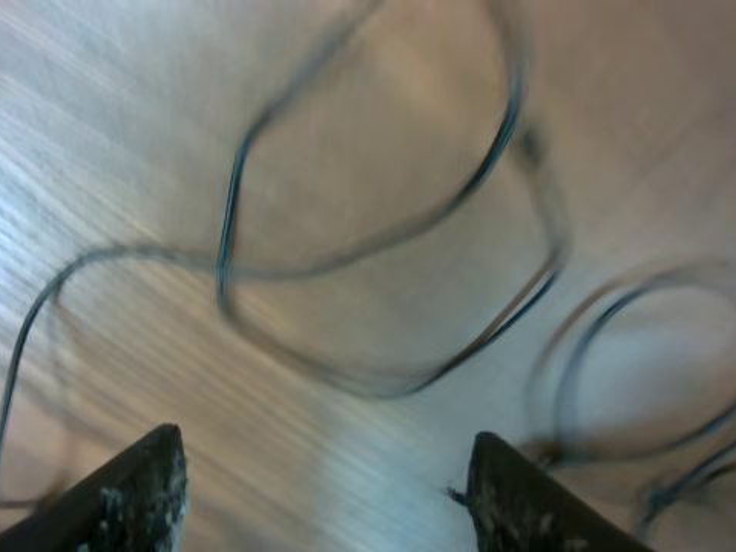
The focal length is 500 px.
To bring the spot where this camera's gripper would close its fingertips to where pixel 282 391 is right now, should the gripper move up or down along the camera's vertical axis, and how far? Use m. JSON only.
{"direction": "down", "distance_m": 0.031}

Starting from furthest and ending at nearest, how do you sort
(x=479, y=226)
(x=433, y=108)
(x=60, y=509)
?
1. (x=479, y=226)
2. (x=433, y=108)
3. (x=60, y=509)

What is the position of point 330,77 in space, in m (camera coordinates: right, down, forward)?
(-0.017, -0.090, 0.225)

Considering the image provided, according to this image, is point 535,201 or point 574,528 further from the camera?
point 535,201

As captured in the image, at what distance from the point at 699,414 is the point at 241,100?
341 millimetres

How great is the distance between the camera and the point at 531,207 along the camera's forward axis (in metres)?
0.264

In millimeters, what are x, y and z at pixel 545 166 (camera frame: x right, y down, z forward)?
(89, -56, 258)

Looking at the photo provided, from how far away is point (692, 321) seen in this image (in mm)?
307

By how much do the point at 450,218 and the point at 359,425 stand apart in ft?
0.434

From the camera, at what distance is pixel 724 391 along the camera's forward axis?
33.2 cm

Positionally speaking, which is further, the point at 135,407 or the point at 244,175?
the point at 135,407

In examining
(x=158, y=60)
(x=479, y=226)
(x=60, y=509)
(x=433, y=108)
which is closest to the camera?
(x=60, y=509)

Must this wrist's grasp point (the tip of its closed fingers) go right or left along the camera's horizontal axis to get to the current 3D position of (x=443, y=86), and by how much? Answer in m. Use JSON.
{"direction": "right", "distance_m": 0.043}

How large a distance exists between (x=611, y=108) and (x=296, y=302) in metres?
0.185

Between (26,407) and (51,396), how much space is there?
0.015 meters

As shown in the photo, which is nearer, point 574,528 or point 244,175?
point 574,528

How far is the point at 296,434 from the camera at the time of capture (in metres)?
0.291

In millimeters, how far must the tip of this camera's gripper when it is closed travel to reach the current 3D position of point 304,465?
222

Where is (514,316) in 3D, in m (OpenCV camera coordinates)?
(0.082, 0.023, 0.286)

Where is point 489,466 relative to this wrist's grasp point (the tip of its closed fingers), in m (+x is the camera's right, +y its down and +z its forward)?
(0.028, -0.002, -0.009)

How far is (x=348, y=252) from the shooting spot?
0.256 m

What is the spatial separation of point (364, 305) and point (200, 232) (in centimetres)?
9.3

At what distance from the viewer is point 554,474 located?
334mm

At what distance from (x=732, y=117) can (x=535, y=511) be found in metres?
0.281

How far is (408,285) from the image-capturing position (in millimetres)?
268

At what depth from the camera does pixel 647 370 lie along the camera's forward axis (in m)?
0.315

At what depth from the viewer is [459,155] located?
0.248m
